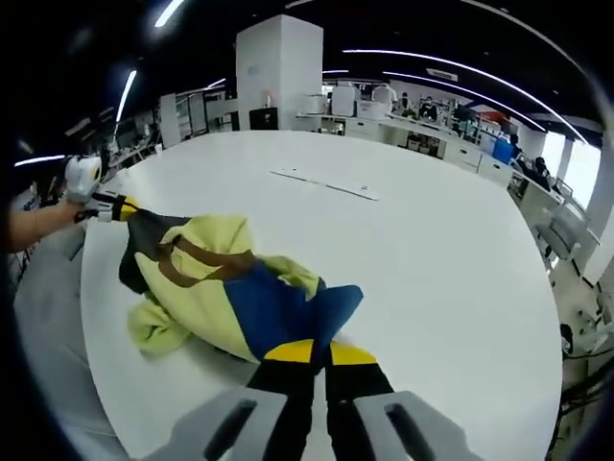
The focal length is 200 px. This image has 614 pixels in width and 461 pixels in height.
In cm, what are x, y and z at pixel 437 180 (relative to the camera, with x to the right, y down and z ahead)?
(37.2, -20.5, 51.7)

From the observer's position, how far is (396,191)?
16.80 inches

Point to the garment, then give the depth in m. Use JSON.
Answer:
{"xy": [217, 288], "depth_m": 0.155}

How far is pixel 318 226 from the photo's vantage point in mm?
321

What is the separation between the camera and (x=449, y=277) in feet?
0.769

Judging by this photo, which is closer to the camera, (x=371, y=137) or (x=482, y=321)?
(x=482, y=321)

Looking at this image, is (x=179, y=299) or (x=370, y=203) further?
(x=370, y=203)

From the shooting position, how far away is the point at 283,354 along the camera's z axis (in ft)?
0.296

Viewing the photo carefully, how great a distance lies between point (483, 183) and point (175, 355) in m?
0.958

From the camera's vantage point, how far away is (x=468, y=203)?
414 millimetres

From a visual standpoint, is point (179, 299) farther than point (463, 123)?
No

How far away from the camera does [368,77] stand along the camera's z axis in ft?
15.307

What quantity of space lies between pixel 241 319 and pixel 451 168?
86.2cm

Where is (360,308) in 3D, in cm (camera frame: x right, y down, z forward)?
(4.7, 6.6, 20.6)

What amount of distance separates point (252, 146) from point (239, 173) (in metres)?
0.367

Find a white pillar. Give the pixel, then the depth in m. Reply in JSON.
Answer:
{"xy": [278, 77], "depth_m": 1.980}

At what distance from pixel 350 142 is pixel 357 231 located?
678 millimetres

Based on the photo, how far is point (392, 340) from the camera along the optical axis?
0.176 meters

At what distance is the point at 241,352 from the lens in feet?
0.422
